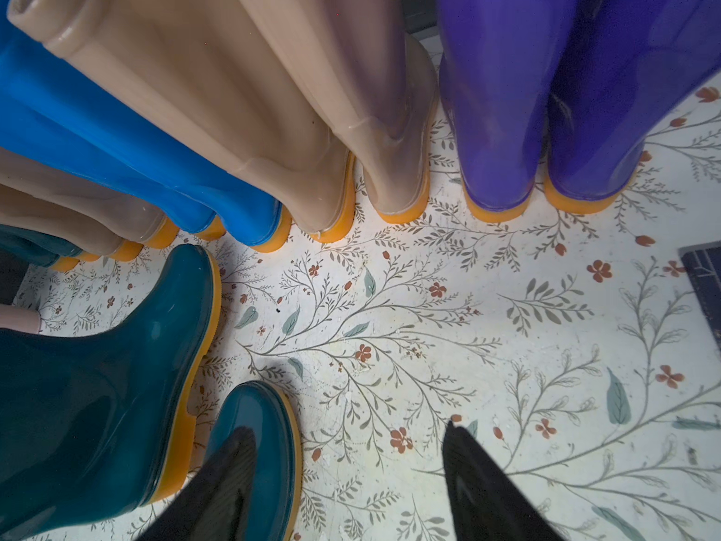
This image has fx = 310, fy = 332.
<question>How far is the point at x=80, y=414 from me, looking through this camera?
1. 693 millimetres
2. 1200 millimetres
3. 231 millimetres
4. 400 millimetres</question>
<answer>3. 231 millimetres</answer>
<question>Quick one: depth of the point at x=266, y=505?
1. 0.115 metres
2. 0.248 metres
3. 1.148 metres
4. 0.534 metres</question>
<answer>2. 0.248 metres</answer>
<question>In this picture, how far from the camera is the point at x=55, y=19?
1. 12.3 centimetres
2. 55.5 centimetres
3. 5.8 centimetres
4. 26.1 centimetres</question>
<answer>1. 12.3 centimetres</answer>
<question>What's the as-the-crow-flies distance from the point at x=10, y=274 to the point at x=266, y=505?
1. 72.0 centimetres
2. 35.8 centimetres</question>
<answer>1. 72.0 centimetres</answer>
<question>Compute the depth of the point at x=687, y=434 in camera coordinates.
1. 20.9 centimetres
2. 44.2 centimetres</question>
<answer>1. 20.9 centimetres</answer>
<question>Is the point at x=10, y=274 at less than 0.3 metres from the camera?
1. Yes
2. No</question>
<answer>2. No</answer>
